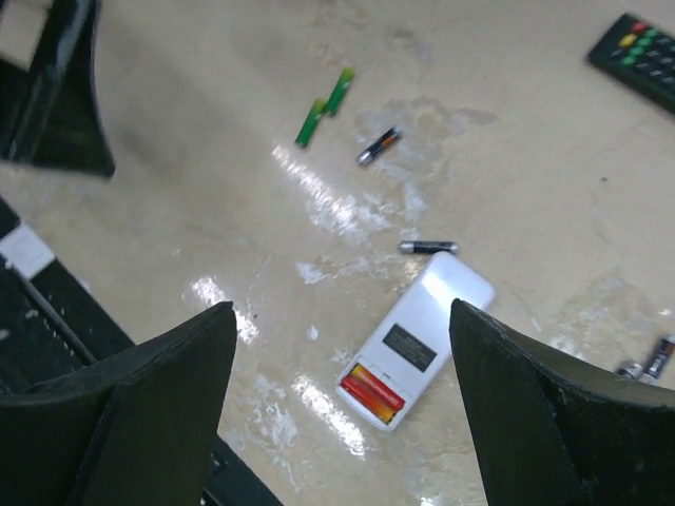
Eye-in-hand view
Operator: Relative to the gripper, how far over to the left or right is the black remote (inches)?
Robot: right 8.9in
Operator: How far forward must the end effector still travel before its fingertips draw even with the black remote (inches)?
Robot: roughly 9.6in
